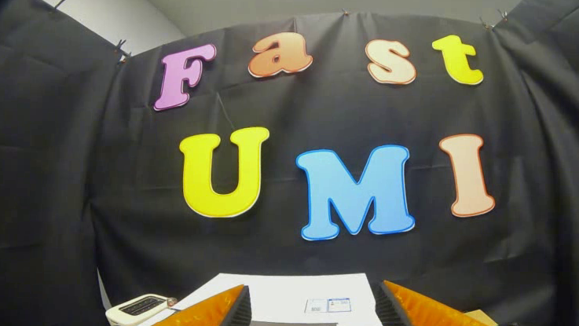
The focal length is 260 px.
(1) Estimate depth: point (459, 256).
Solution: ~62 centimeters
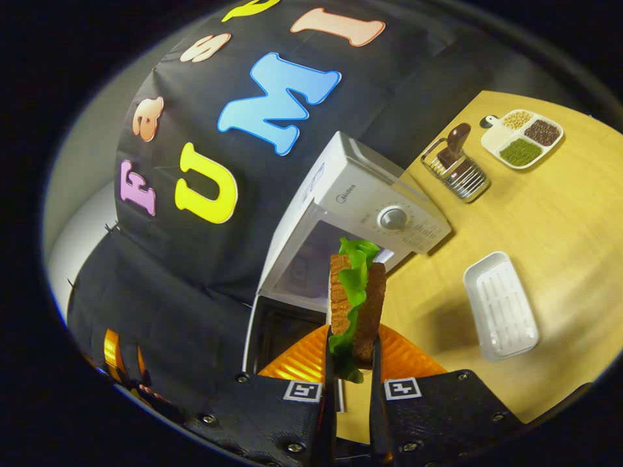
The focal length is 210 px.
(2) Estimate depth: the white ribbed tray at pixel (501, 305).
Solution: ~17 centimeters
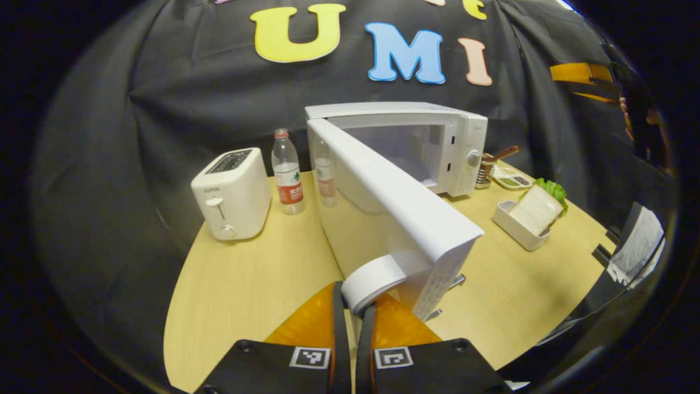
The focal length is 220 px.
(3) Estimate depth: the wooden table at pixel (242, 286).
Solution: ~34 centimeters
